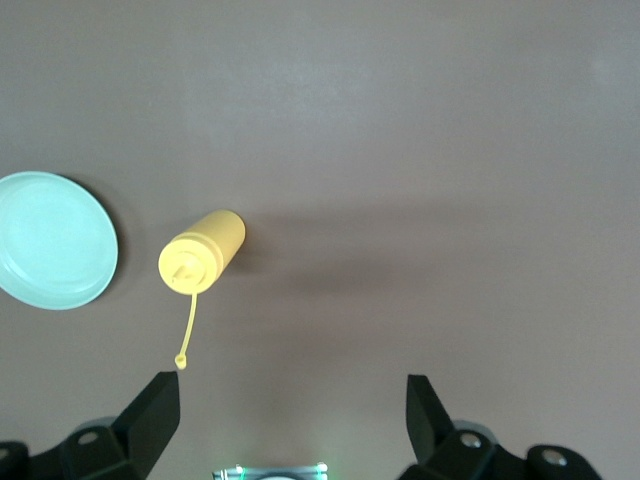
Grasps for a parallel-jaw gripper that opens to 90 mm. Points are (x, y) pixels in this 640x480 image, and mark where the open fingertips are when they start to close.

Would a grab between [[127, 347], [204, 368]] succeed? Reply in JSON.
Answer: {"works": false, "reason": "slips"}

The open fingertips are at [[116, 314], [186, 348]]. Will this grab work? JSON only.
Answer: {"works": false, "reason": "finger_hits_object"}

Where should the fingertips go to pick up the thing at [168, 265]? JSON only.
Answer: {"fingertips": [[157, 255], [231, 274]]}

